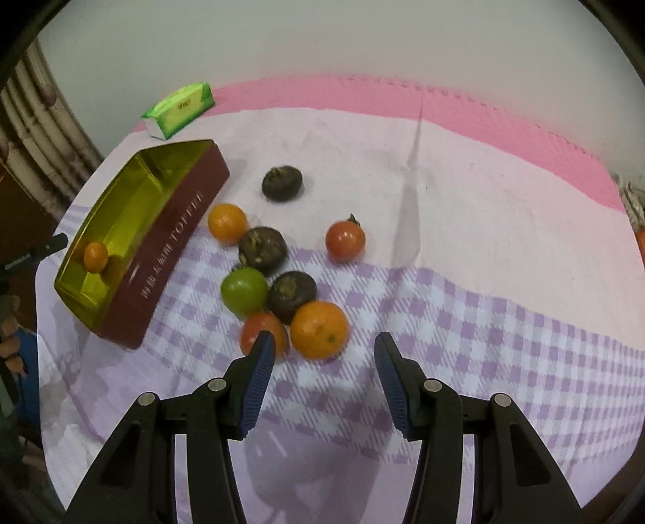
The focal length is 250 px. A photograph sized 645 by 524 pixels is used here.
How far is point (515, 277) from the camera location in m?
0.177

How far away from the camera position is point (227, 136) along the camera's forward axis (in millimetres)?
319

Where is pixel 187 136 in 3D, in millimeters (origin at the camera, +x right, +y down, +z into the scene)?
(-245, -246, 347)

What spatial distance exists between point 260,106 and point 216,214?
0.943 ft

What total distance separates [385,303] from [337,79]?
453mm

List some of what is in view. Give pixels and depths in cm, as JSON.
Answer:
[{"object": "gold-lined tin", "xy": [169, 258], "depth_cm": 21.1}, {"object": "green tissue pack", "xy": [181, 107], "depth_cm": 33.9}]

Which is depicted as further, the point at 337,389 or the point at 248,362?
the point at 337,389

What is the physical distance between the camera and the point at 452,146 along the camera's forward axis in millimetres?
260

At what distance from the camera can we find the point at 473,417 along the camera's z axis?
6.2 cm

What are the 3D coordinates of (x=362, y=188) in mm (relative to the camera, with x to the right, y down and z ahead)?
(39, -84, 236)

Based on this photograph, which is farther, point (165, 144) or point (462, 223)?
point (165, 144)

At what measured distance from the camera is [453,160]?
24.7 cm

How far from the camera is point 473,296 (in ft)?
0.576

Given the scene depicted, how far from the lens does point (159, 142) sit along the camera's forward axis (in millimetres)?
362

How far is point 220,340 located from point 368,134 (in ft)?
0.945

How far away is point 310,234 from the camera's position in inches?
8.59

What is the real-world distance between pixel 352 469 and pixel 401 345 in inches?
3.77

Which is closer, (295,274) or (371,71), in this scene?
(295,274)
